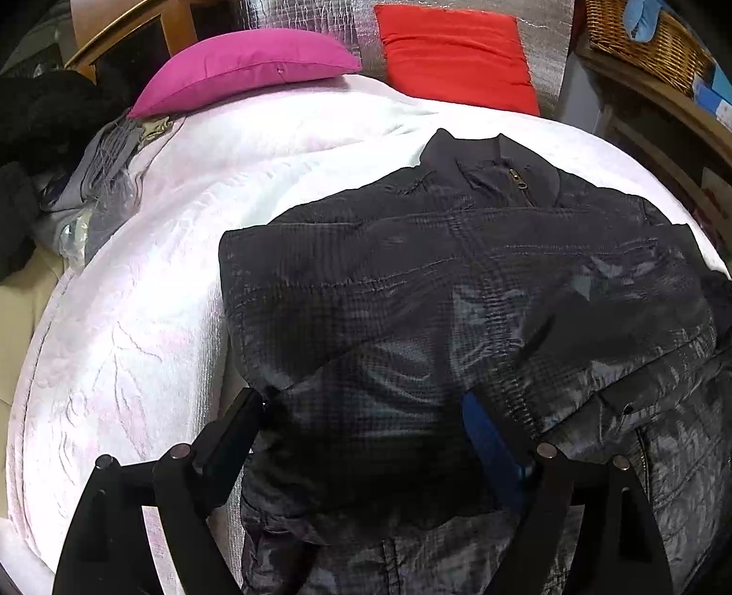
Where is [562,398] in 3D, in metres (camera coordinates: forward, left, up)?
(0.105, -0.090, -0.044)

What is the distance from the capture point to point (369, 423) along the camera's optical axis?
0.110 metres

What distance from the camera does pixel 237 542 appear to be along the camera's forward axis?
0.317ft

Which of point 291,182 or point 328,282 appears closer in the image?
point 328,282

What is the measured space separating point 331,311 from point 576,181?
32.8cm

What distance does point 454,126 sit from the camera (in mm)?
386

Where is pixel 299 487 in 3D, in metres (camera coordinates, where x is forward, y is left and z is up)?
(0.097, 0.026, -0.075)

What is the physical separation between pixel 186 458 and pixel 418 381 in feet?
0.305

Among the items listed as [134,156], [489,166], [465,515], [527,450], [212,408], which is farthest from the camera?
[134,156]

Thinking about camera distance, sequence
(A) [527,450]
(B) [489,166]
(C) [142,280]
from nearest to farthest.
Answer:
(A) [527,450], (C) [142,280], (B) [489,166]

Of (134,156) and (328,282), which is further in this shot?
(134,156)

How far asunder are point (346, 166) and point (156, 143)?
0.341m

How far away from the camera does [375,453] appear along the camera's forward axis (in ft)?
0.342

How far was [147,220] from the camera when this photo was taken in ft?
1.033

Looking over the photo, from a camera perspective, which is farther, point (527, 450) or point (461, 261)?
point (461, 261)

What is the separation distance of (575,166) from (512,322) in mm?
380

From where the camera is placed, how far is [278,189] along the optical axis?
291 millimetres

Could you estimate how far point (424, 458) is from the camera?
0.104m

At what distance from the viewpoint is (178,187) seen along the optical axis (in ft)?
1.222

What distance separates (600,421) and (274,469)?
15.3cm

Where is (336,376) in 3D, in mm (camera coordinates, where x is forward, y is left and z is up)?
(117, 12, -33)

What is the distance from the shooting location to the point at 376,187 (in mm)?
251

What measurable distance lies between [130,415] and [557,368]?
0.876ft
